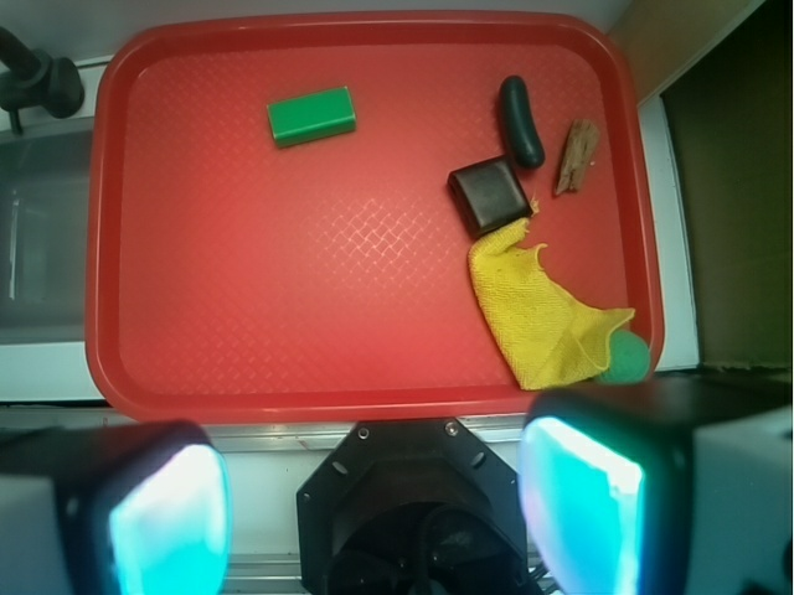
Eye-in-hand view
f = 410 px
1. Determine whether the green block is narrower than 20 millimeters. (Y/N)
N
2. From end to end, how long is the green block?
62 millimeters
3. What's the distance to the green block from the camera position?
297 millimeters
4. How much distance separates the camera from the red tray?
296 millimeters
